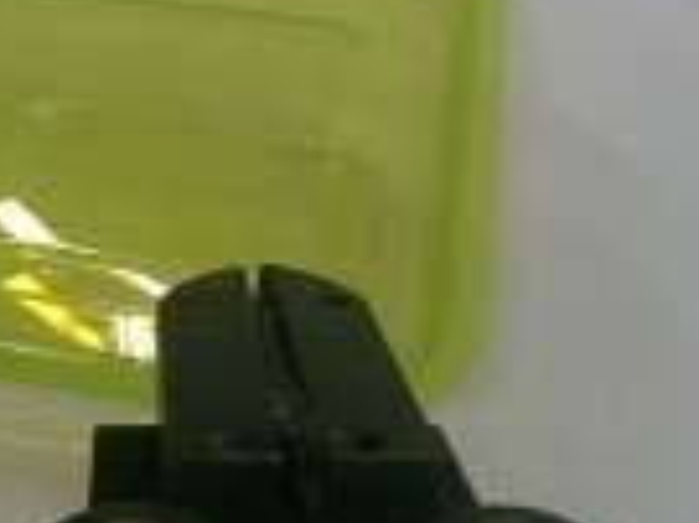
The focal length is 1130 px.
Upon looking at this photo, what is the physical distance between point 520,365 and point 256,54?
9.5 cm

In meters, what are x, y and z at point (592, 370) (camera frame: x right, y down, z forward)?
(0.045, 0.021, 0.223)

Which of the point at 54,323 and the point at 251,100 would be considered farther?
the point at 251,100

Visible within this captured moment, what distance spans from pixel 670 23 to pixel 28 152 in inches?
6.16

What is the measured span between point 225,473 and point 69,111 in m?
0.183

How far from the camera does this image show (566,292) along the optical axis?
23.4 centimetres

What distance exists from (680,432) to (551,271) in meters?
0.040

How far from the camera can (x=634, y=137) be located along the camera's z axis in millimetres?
263

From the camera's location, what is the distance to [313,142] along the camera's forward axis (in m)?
0.247

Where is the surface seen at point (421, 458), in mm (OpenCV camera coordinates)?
(5, 14, 79)

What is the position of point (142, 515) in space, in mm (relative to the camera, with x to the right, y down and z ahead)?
(-14, 17, 74)

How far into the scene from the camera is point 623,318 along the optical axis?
232 mm

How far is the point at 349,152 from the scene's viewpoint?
0.806 feet

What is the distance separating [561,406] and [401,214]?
5.0 cm

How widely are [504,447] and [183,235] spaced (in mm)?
75

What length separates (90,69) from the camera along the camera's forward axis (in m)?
0.255

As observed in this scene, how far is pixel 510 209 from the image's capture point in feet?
0.809

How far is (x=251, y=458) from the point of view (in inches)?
3.09

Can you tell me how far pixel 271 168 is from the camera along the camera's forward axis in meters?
0.242
